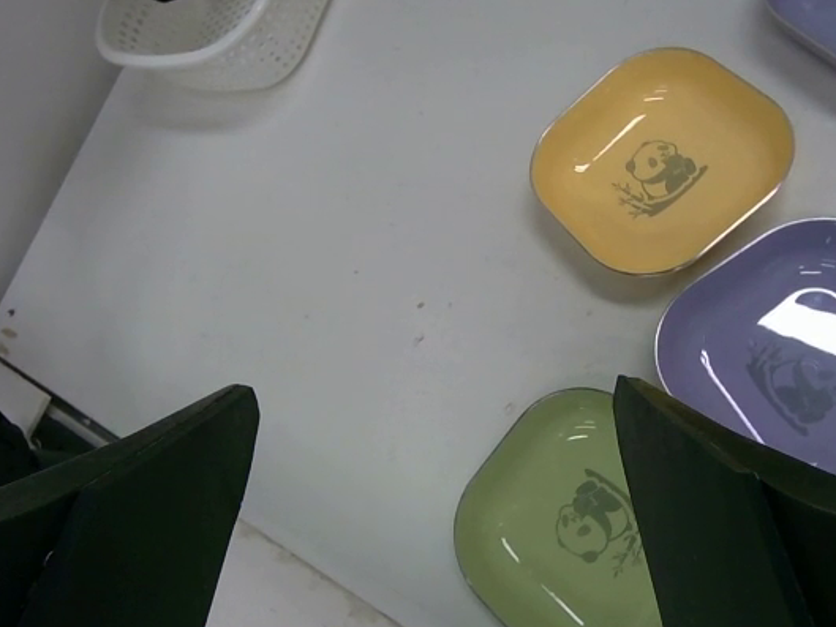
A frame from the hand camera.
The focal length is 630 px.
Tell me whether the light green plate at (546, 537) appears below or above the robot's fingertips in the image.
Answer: Below.
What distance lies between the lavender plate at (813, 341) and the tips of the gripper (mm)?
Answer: Around 290 millimetres.
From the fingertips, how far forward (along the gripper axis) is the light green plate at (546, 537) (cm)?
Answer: Around 5.7 centimetres.
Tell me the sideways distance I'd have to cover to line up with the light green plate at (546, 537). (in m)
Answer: Right: 0.060 metres.
